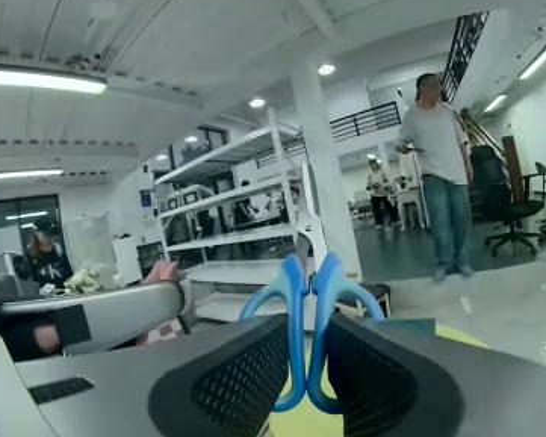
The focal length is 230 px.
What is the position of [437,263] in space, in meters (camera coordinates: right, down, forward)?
(1.390, 0.421, 1.636)

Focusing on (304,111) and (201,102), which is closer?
(304,111)

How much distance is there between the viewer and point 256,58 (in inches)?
82.62

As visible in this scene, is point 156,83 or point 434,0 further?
point 156,83

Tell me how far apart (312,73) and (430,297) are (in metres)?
2.33

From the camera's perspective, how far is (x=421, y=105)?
1.46 m

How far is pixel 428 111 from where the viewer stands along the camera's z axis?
1430mm

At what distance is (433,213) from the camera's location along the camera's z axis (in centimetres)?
156.8

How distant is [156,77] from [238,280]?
2.21 metres

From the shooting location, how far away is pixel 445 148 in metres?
1.42

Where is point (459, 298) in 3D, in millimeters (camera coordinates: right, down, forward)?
(1520, 719, 1490)

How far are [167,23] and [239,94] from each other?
1088 millimetres

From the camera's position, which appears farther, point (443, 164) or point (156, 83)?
point (156, 83)

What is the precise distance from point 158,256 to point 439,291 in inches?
217.90

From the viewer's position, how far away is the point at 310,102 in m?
1.93

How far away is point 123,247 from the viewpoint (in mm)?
4477

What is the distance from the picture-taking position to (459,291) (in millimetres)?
1490

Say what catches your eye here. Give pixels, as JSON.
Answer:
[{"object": "scissors", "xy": [313, 325]}]
